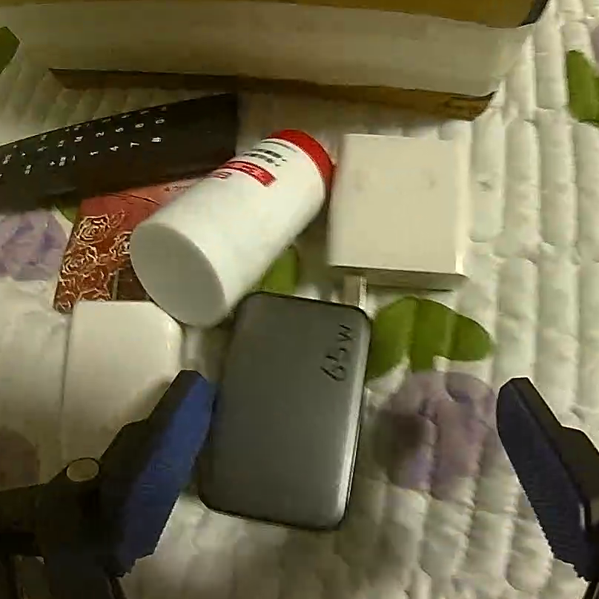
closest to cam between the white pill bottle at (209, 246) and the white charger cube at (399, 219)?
The white pill bottle
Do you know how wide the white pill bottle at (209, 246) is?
3.2 centimetres
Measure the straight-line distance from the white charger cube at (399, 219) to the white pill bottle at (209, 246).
6.6 centimetres
